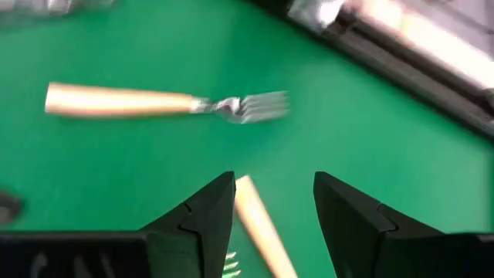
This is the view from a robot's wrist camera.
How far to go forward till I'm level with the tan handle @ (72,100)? 108 millimeters
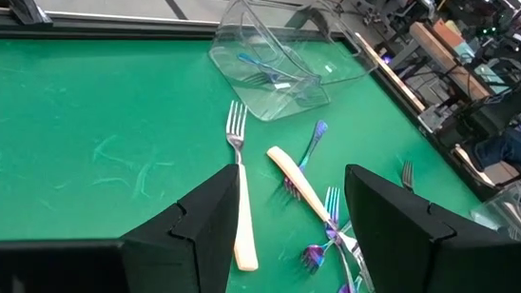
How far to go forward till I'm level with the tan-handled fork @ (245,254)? 121 millimeters
